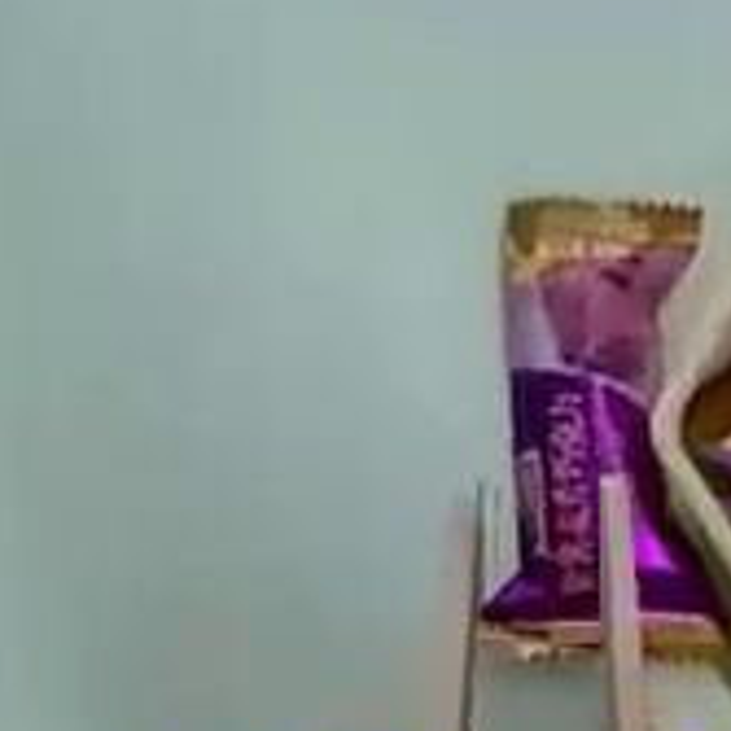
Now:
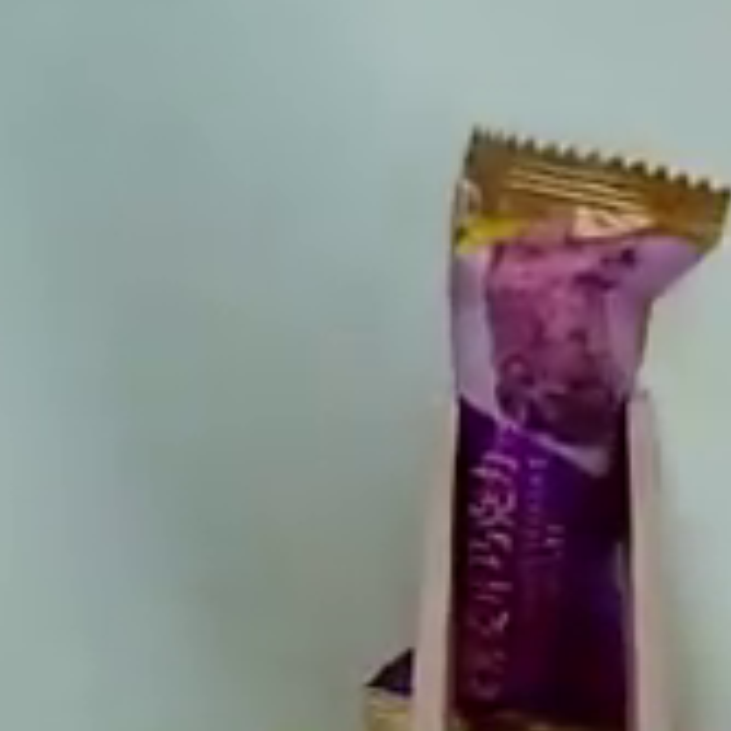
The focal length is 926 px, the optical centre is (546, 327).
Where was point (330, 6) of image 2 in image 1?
[107, 261]
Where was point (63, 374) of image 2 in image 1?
out of view
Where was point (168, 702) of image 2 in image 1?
out of view
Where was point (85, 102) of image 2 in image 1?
out of view
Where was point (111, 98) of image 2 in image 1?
out of view
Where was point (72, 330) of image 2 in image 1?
out of view
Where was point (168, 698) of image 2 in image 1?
out of view
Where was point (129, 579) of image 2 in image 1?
out of view
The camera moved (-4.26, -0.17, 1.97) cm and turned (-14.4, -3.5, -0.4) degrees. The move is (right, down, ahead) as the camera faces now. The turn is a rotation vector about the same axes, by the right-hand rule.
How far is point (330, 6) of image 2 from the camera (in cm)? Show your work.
Same point in image 1: (107, 261)
Lens distortion: too large to triangulate
Depth ≈ 15.6 cm
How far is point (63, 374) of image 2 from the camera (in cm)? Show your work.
Same point in image 1: out of view, so can't triangulate
Depth ≈ 14.4 cm
